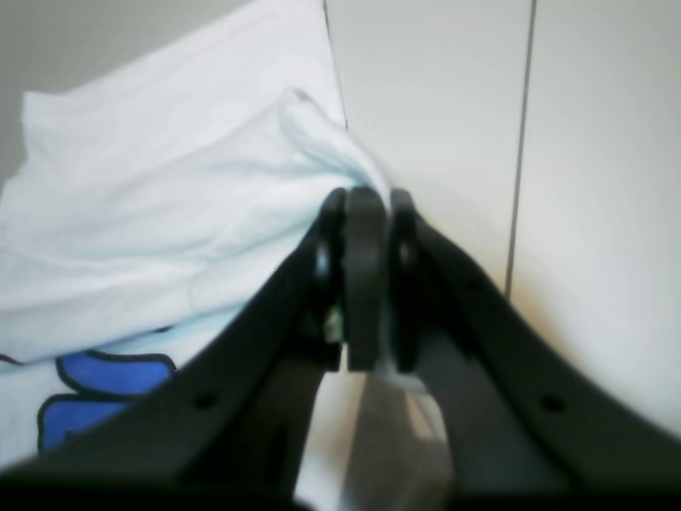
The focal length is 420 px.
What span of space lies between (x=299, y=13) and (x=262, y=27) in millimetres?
19

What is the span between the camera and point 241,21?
210mm

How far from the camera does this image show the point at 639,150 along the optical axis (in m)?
0.134

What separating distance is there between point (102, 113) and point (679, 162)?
0.851 ft

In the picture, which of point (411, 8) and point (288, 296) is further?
point (411, 8)

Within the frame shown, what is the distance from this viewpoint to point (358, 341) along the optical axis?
0.095 metres

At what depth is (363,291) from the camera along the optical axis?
92 mm

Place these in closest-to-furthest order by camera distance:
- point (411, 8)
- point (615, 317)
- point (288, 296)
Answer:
point (288, 296) → point (615, 317) → point (411, 8)

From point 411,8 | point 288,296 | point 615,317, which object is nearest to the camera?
point 288,296

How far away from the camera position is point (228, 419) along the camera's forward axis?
2.23 inches

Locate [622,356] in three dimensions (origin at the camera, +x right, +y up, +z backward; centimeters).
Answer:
(8.9, -3.2, -12.5)

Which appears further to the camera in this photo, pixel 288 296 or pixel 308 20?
pixel 308 20

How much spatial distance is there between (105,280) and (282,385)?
0.457 feet

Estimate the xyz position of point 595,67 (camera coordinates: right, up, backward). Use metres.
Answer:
(0.092, 0.068, -0.144)

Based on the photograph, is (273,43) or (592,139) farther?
(273,43)

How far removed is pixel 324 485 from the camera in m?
0.153

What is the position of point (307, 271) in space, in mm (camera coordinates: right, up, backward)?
(-7, -3, -90)

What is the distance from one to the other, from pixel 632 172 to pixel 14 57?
346 mm

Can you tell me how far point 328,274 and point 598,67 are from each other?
130 mm

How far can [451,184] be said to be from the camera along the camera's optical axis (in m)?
0.156

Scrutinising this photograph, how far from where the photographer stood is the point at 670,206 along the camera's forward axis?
0.418ft

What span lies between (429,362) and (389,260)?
2.4 cm

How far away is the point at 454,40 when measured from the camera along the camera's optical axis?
16.7 centimetres
